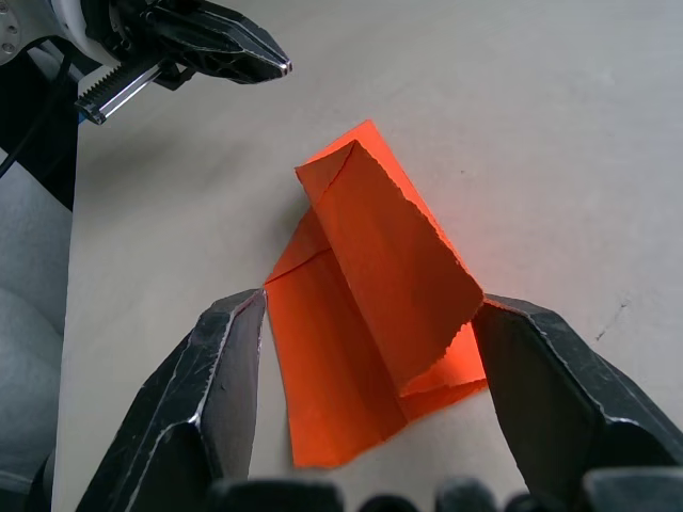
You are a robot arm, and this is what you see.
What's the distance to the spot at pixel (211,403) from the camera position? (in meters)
0.063

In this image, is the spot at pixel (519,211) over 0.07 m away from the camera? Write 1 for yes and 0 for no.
1

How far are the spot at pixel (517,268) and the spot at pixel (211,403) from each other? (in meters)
0.102

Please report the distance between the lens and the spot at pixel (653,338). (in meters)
0.103

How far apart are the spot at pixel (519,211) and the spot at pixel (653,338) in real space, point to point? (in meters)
0.055

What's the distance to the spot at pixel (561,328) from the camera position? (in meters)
0.073

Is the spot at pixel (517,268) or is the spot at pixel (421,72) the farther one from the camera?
spot at pixel (421,72)

